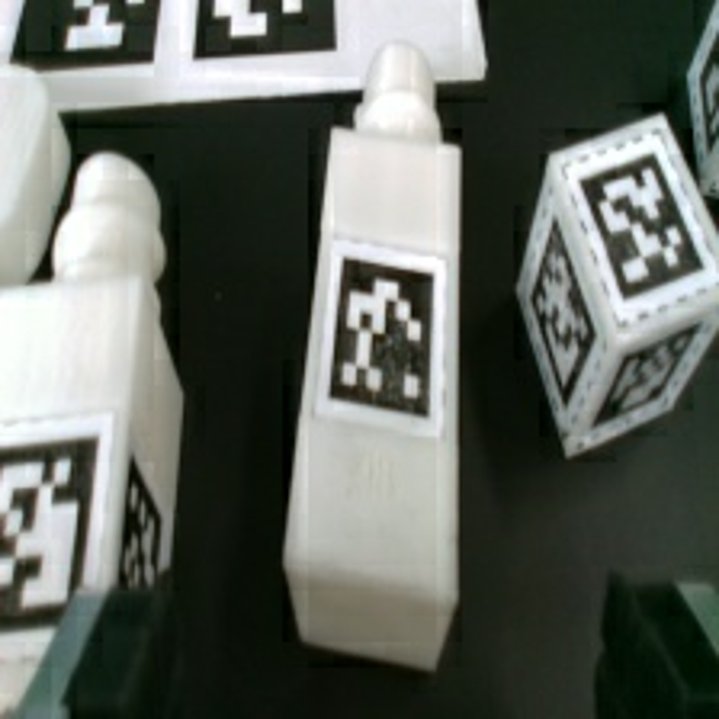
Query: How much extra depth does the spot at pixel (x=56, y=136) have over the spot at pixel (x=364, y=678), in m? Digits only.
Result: 0.027
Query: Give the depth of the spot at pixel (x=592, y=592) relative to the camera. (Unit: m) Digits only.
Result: 0.118
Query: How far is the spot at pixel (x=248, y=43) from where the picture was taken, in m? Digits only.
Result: 0.174
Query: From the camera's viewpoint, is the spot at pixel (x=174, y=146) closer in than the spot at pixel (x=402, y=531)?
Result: nope
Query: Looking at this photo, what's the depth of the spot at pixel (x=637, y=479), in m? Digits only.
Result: 0.127
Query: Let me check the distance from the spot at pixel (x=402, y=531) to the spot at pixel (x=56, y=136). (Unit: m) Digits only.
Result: 0.116
